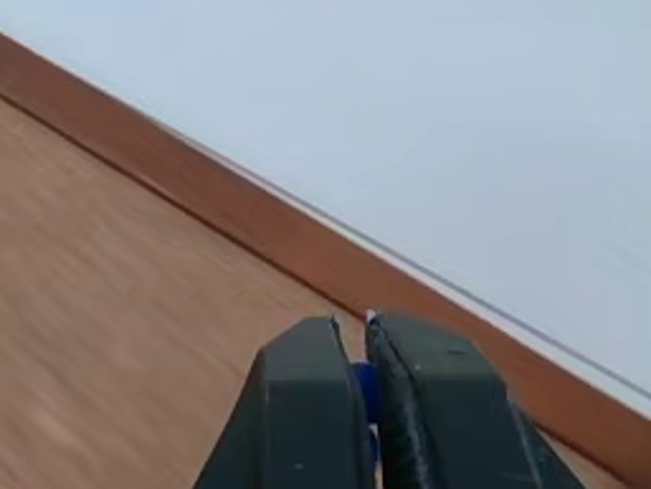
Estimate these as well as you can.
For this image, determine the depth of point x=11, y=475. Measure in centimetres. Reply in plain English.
The camera is separated from point x=11, y=475 by 16.9 cm.
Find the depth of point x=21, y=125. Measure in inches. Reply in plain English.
In this image, the depth of point x=21, y=125 is roughly 9.1 in.
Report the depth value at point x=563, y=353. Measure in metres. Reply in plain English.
Point x=563, y=353 appears at a camera distance of 0.236 m.
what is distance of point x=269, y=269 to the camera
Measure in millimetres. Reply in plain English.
Seen from the camera, point x=269, y=269 lies at a depth of 220 mm.
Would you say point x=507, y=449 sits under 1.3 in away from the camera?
no
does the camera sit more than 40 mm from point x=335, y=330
yes
